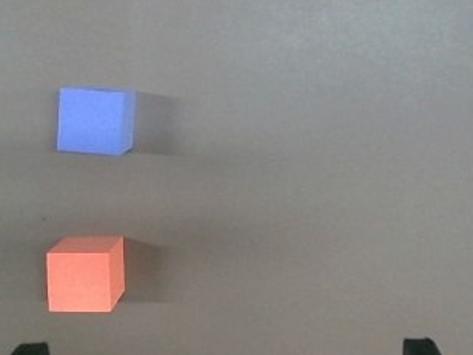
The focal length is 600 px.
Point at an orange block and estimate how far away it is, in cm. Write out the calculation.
Location: (85, 273)
Edge pixels: (46, 274), (125, 274)
Size in the image = 125 − 46 = 79 px
True size ≈ 7.9 cm
Distance from the camera = focal length × true size / size in the image = 600 × 7.9 / 79 = 60.0 cm
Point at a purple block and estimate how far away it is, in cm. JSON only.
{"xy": [97, 119], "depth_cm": 55.7}
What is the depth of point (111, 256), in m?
0.59
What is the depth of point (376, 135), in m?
0.62
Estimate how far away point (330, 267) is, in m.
0.64
